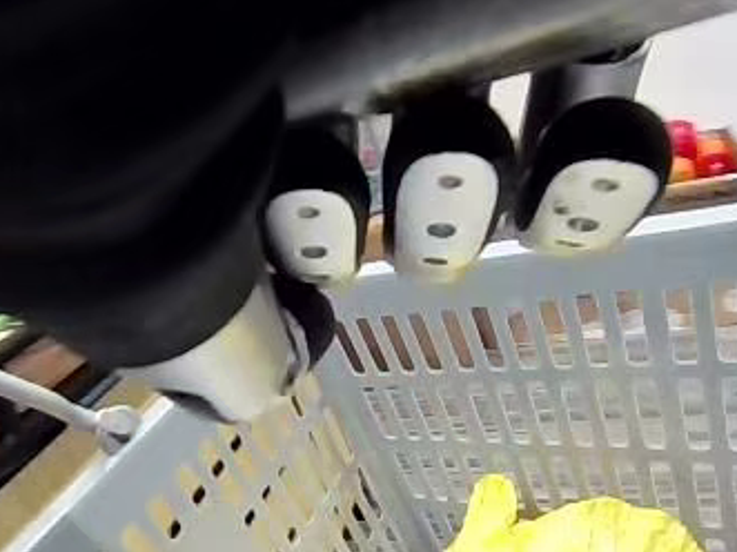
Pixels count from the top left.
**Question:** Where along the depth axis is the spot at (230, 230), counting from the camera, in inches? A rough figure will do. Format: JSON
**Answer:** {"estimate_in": 3}

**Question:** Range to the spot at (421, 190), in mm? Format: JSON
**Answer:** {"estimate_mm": 95}

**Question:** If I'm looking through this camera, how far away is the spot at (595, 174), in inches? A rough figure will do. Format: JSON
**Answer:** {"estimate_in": 4}

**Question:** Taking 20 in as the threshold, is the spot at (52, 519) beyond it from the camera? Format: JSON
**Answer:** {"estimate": false}

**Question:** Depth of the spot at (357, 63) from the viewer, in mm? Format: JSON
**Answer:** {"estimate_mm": 68}

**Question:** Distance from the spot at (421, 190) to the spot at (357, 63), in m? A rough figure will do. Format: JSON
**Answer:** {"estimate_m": 0.03}

